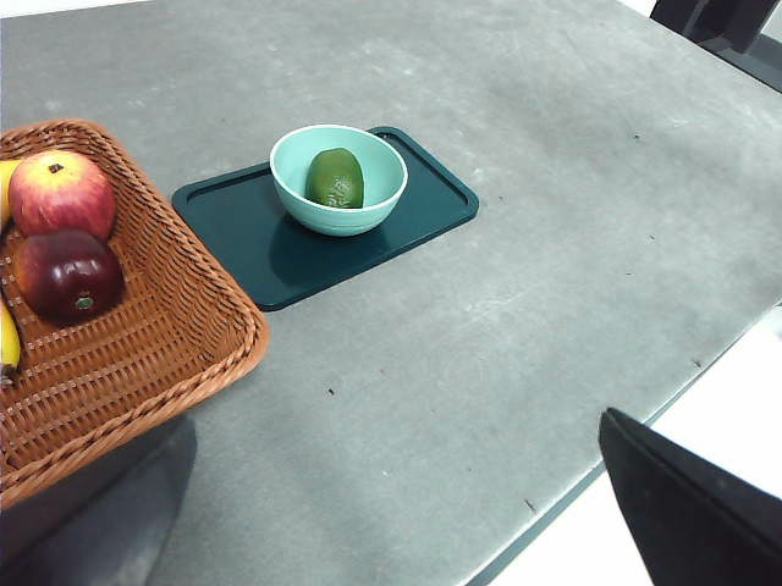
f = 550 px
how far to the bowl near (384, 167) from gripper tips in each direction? 0.6 inches to the left, 0.0 inches up and 16.6 inches forward to reach the bowl near (384, 167).
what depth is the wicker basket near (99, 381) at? Around 14.7 inches.
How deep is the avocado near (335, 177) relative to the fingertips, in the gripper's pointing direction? Approx. 15.4 inches.
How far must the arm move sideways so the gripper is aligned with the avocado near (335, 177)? I'd say 2.3 inches to the left.
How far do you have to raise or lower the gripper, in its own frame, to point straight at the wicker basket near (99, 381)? The TCP, moving up or down in the gripper's own frame to center on the wicker basket near (99, 381), needs to go 4.5 inches down.
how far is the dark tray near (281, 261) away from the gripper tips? About 14.6 inches.
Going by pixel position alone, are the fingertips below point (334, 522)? No.
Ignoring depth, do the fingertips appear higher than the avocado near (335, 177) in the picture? No.
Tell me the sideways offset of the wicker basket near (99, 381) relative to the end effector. Just about 7.9 inches to the left.
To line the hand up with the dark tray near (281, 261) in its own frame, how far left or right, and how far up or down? To line the gripper up with the dark tray near (281, 261) in its own frame, it should move 4.0 inches to the left and 2.7 inches down.
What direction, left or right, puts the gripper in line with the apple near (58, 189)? Easy: left.
